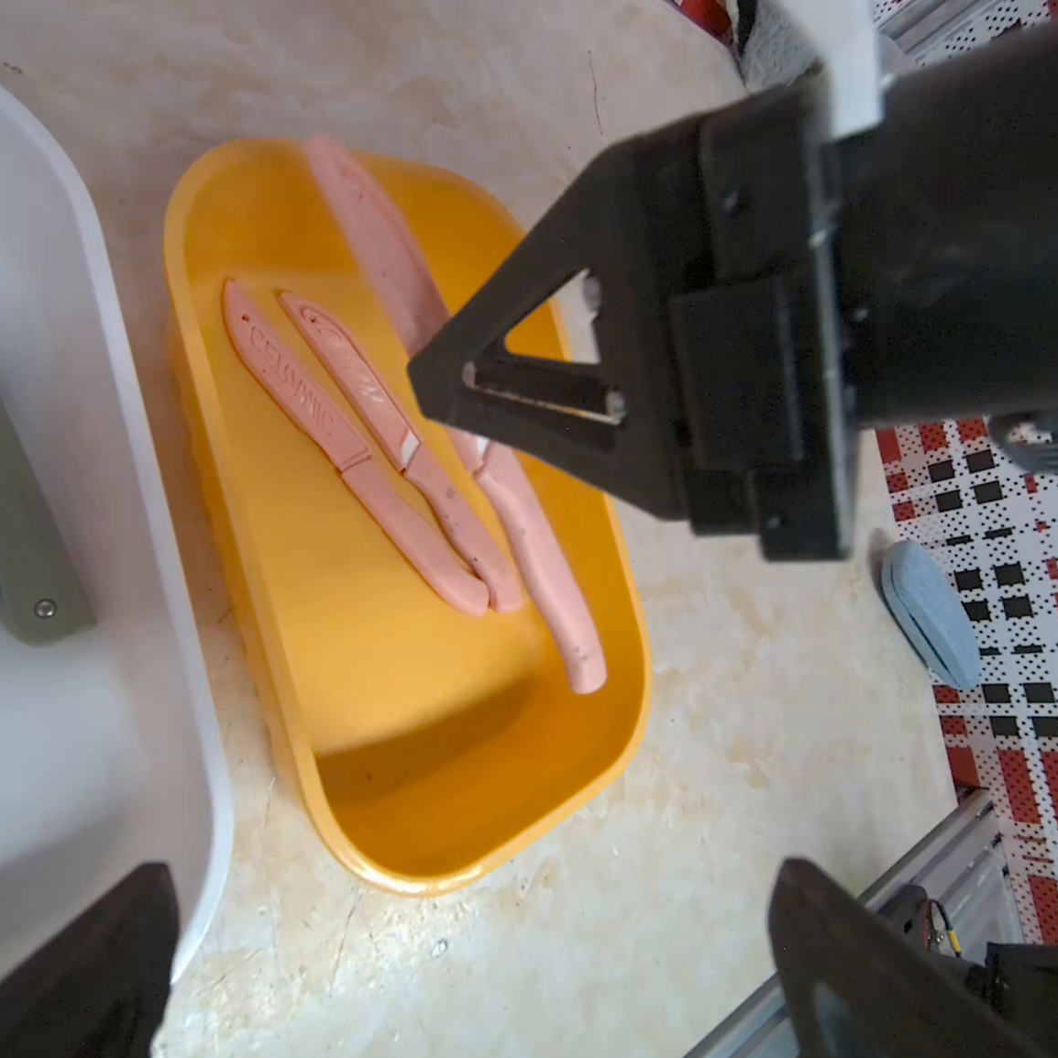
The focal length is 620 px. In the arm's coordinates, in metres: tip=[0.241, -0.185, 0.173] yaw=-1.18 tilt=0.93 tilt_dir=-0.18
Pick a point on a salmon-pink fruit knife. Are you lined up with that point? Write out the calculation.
Salmon-pink fruit knife: at (262, 349)
Spot straight below the gripper: (207, 800)
Error right in the picture ≈ 0.003 m
Error up in the picture ≈ 0.165 m
Picture right, in the arm's axes = (cos(yaw), sin(yaw)) = (cos(-1.18), sin(-1.18)) = (0.381, -0.925)
Picture up, in the arm's axes = (-sin(yaw), cos(yaw)) = (0.925, 0.381)
Move = error right × picture right + error up × picture up = 0.003 × (0.381, -0.925) + 0.165 × (0.925, 0.381) = (0.154, 0.060) m
New position = tip + move = (0.241, -0.185) + (0.154, 0.060) = (0.395, -0.125) m
Distance to move = √(0.154² + 0.060²) = 0.165 m
Lined up (within 0.02 m)? 0.165 ≥ 0.02, so no
